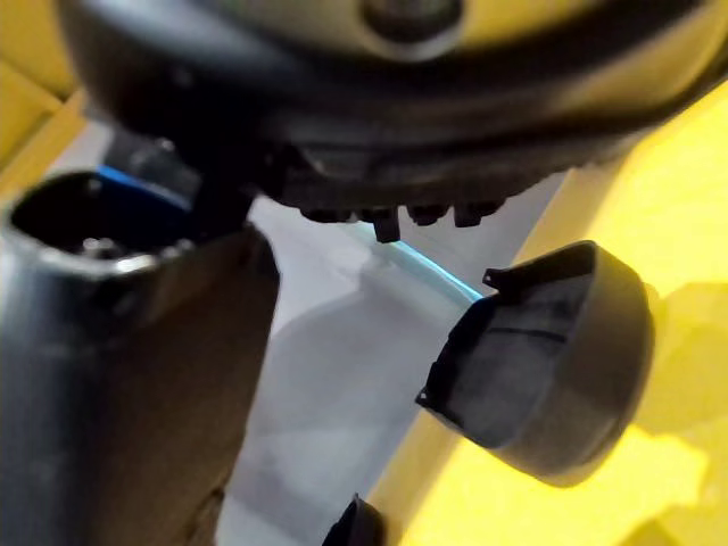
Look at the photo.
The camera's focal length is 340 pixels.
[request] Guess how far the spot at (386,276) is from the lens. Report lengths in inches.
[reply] Approximately 34.0 in.
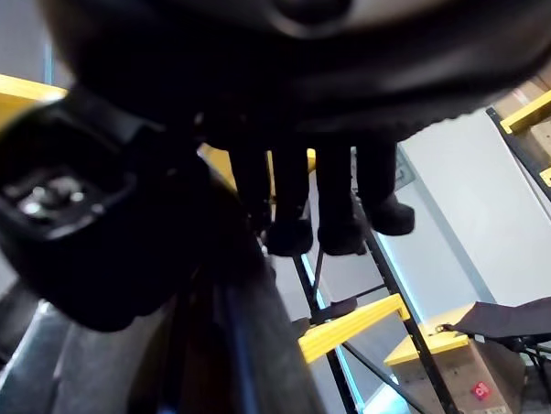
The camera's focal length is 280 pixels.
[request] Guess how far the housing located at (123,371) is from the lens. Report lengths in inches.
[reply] Approximately 2.1 in.
